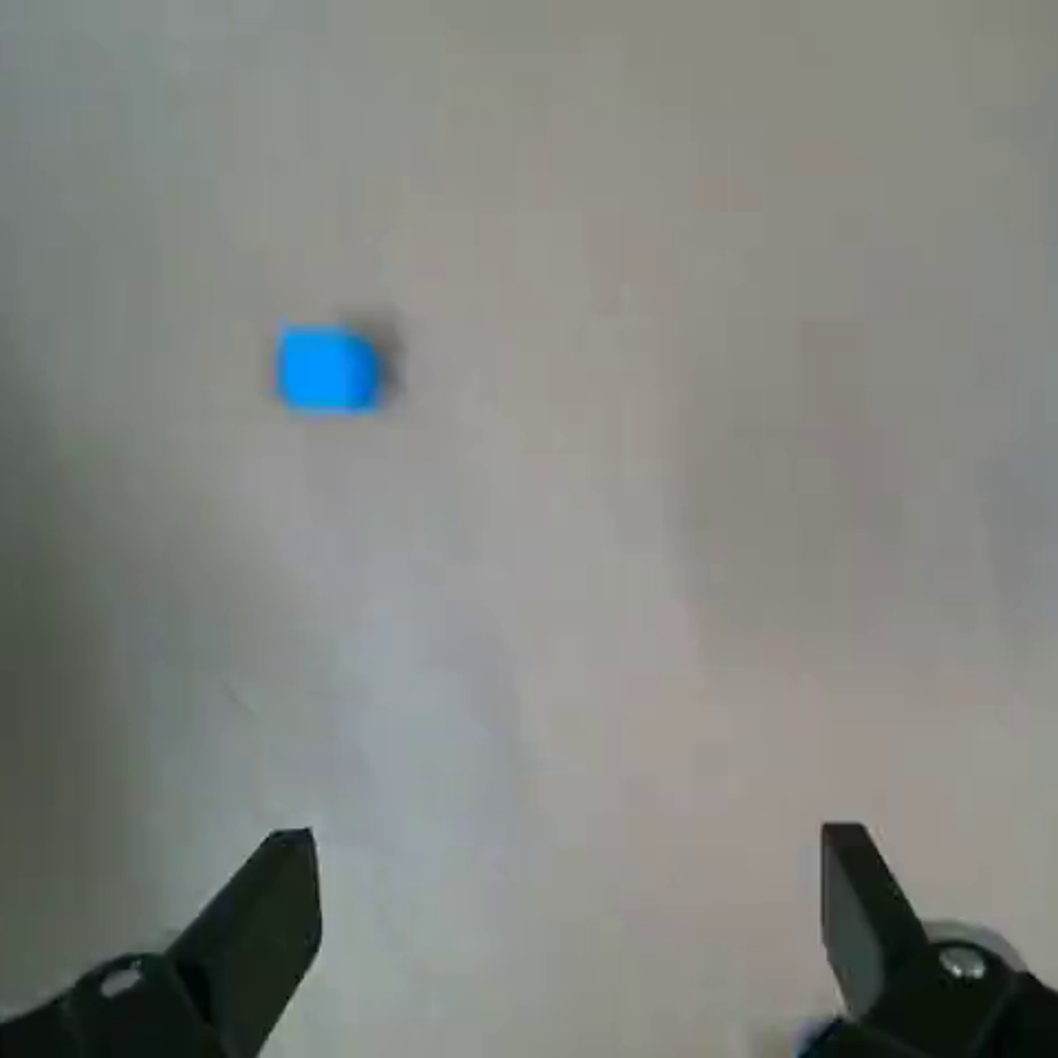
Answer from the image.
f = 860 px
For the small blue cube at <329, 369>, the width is 2.8cm.
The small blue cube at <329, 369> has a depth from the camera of 23.8cm.
